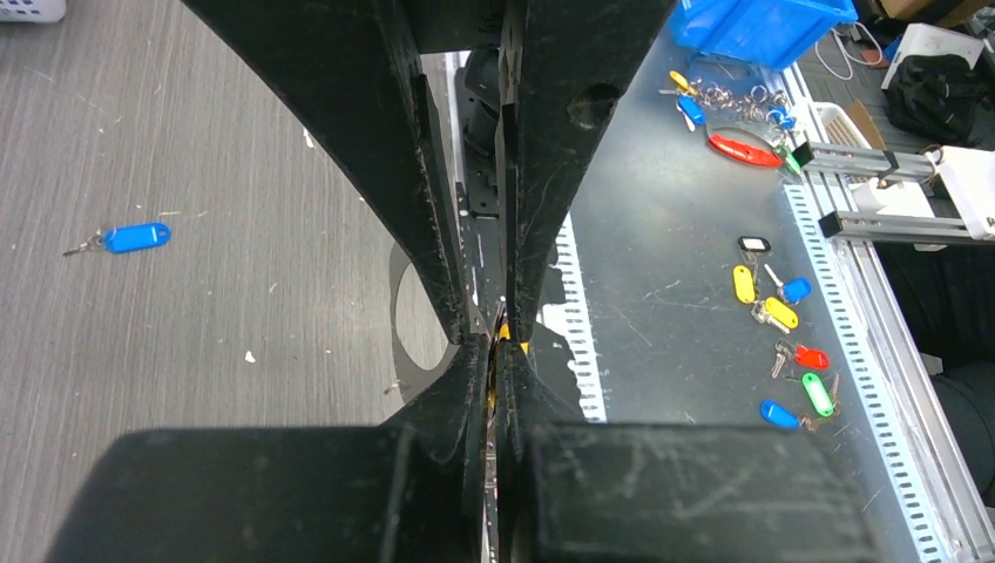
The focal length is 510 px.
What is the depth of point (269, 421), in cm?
41.0
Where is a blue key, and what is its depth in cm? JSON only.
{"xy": [136, 237], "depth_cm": 43.1}
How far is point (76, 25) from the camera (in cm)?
49.5
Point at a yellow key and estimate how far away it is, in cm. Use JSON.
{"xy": [782, 313], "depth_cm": 60.0}
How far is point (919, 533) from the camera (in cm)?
54.2
